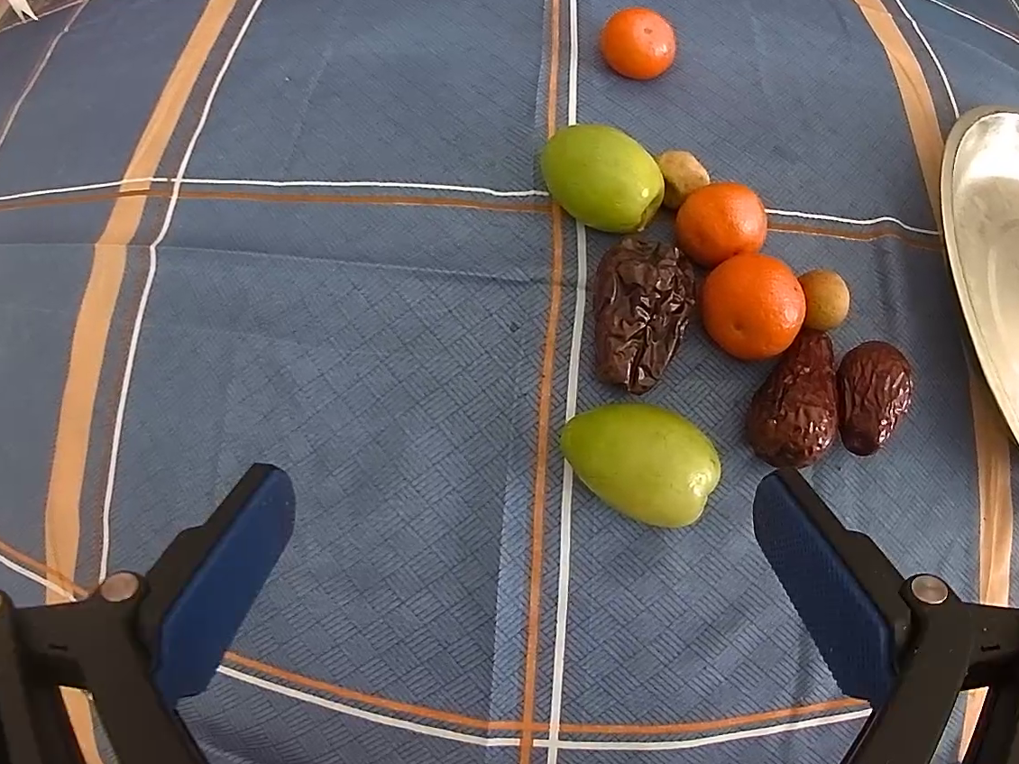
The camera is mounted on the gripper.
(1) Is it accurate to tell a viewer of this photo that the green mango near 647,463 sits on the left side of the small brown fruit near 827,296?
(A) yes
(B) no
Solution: A
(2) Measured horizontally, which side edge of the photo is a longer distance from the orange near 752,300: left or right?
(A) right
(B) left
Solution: B
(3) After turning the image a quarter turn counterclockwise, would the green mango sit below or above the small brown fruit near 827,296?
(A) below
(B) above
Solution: A
